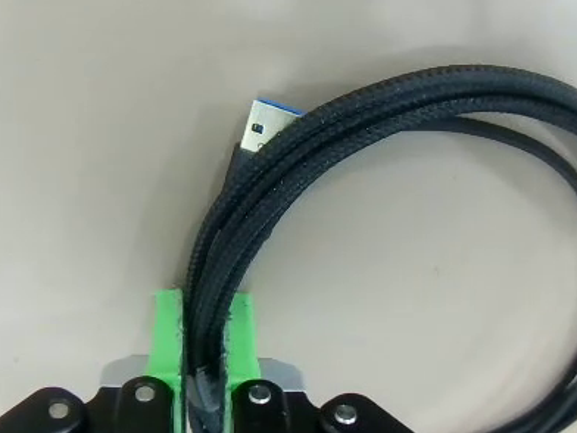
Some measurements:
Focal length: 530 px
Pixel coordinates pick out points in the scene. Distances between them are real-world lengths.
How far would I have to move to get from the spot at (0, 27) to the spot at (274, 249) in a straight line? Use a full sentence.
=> The spot at (0, 27) and the spot at (274, 249) are 9.4 centimetres apart.
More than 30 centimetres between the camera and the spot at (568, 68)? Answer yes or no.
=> No
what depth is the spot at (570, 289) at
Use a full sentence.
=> Looking through the camera, the spot at (570, 289) is about 17.0 centimetres away.
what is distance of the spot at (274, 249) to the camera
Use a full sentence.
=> The spot at (274, 249) has a depth from the camera of 14.9 centimetres.
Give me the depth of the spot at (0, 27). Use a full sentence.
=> The spot at (0, 27) has a depth from the camera of 11.2 centimetres.
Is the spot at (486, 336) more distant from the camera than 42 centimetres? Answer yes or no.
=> No
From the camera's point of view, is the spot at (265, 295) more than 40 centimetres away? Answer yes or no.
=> No
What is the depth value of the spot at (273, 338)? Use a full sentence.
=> Along the camera's viewing axis, the spot at (273, 338) is 16.3 centimetres out.
